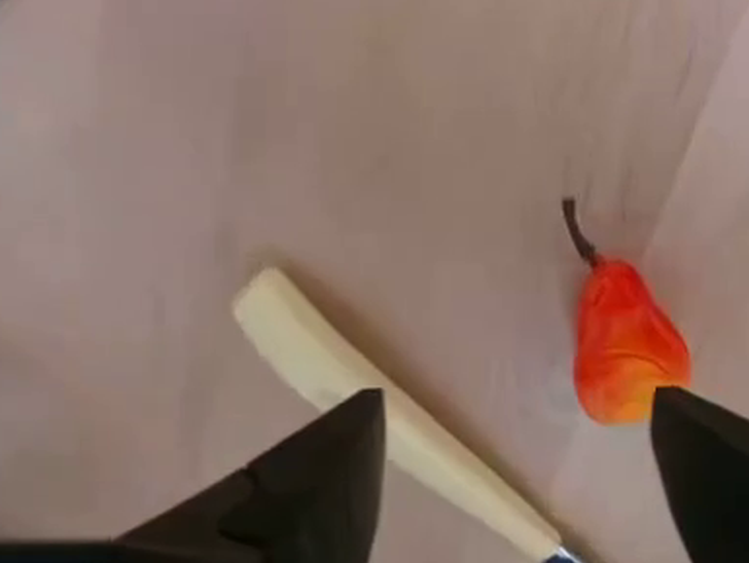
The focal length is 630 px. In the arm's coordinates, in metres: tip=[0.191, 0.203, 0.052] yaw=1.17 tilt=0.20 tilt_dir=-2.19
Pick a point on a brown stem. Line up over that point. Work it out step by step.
Brown stem: at (584, 246)
Where the gripper would land: (539, 315)
Gap right in the image: about 0.010 m
Gap up in the image: about 0.018 m
Image right, in the arm's axes = (cos(yaw), sin(yaw)) = (cos(1.17), sin(1.17)) = (0.390, 0.921)
Image up, in the arm's axes = (-sin(yaw), cos(yaw)) = (-0.921, 0.390)
Move = gap right * image right + gap up * image up = 0.010 * (0.390, 0.921) + 0.018 * (-0.921, 0.390) = (-0.013, 0.016) m
Goal = tip + move = (0.191, 0.203) + (-0.013, 0.016) = (0.178, 0.219) m
Distance to move = sqrt((-0.013)^2 + 0.016^2) = 0.021 m
Lined up to begin with (within 0.02 m)? 0.021 >= 0.02, so no
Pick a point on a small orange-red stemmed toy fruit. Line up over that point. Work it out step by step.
Small orange-red stemmed toy fruit: at (633, 359)
Where the gripper would land: (539, 315)
Gap right in the image: about 0.022 m
Gap up in the image: about -0.001 m
Image right, in the arm's axes = (cos(yaw), sin(yaw)) = (cos(1.17), sin(1.17)) = (0.390, 0.921)
Image up, in the arm's axes = (-sin(yaw), cos(yaw)) = (-0.921, 0.390)
Move = gap right * image right + gap up * image up = 0.022 * (0.390, 0.921) + (-0.001) * (-0.921, 0.390) = (0.010, 0.020) m
Goal = tip + move = (0.191, 0.203) + (0.010, 0.020) = (0.201, 0.223) m
Distance to move = sqrt(0.010^2 + 0.020^2) = 0.022 m
Lined up to begin with (within 0.02 m)? 0.022 >= 0.02, so no
